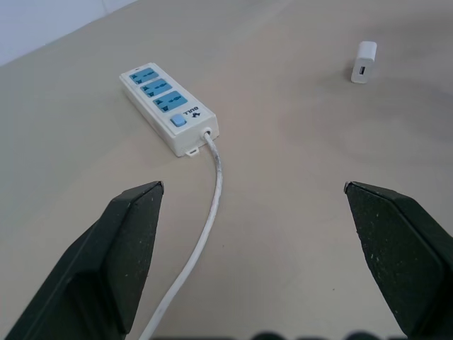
(1) Say the depth of the white charger near [365, 58]. (in meters) Tell me briefly.
Solution: Around 0.349 m.
(2) For my lab report, what is the width of the white charger near [365, 58]? (in meters) Answer in a sentence.
Solution: I'd estimate 0.023 m.
(3) The white charger near [365, 58] — real length? (in meters) Tell me briefly.
Solution: Somewhere around 0.058 m.
